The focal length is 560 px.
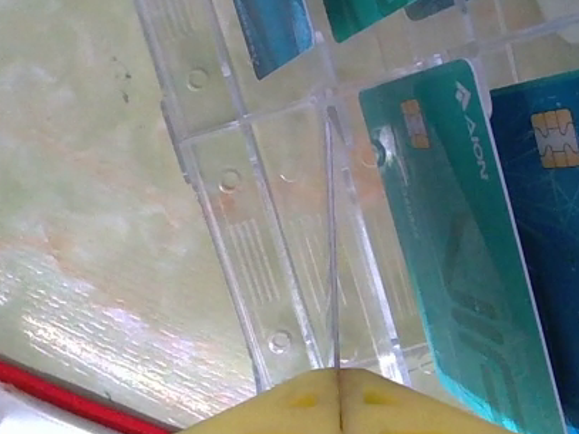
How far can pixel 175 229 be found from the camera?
204mm

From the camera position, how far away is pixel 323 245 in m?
0.200

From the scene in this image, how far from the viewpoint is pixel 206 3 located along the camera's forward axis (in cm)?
18.7

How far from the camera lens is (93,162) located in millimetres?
202

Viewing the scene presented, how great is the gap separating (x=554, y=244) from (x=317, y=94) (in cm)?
10.4

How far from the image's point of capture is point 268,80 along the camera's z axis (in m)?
0.190

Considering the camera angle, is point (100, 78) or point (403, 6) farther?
point (100, 78)

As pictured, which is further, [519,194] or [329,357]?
[329,357]

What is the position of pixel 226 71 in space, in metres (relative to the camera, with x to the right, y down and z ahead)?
(-0.021, -0.050, 0.191)

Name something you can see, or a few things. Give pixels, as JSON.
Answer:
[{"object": "clear plastic rack", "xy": [226, 180]}]

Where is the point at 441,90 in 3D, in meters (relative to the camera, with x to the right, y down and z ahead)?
(0.029, -0.024, 0.104)

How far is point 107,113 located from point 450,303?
0.134 metres

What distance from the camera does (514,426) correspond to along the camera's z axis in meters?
0.122

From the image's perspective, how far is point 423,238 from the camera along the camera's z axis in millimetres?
136

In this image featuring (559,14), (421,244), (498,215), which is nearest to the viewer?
(498,215)

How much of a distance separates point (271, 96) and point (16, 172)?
3.78 inches

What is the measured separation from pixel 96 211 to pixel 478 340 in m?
0.142

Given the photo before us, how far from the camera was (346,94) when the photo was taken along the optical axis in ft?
0.617
